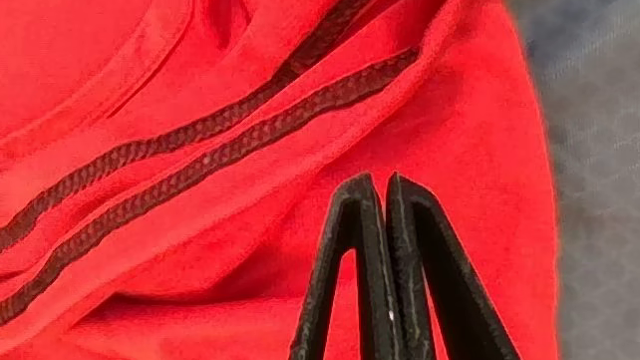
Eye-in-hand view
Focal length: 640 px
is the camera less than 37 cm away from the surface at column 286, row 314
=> Yes.
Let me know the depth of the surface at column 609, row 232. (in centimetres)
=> About 18.9 cm.
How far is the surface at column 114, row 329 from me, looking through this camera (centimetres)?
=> About 19.7 cm.
